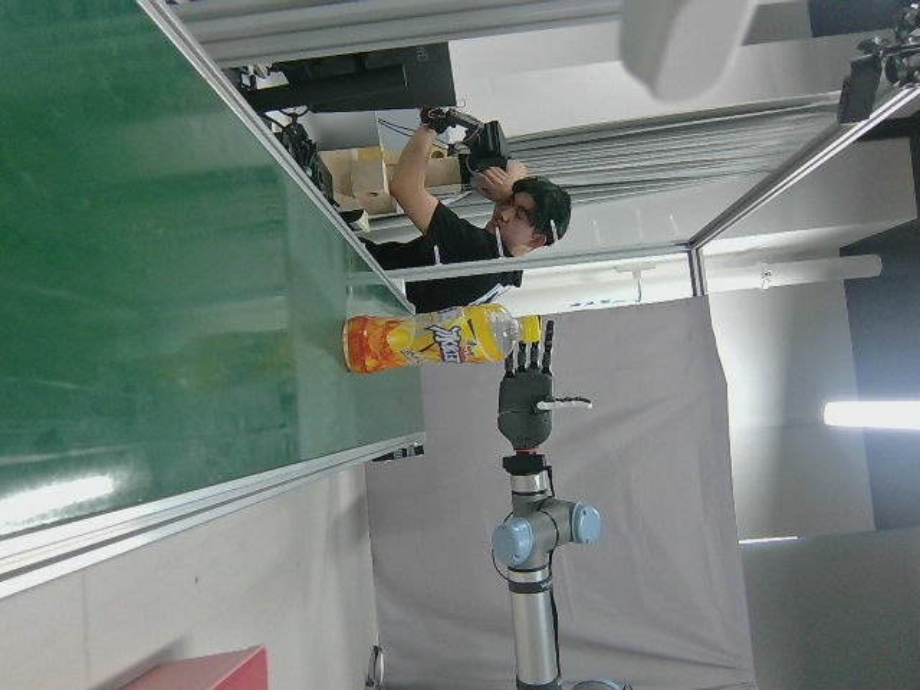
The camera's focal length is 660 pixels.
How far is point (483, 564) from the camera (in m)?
1.665
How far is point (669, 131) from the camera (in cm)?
265.4
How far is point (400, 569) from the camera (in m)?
1.678
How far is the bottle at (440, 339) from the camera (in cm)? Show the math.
Actual size ≈ 5.7 cm
Opposite edges: (438, 312), (443, 361)
Size in pixels = √((443 - 438)² + (361 - 312)²) = 49 px
Distance = focal length × actual size / size in pixels = 660 × 5.7 / 49 = 76.8 cm
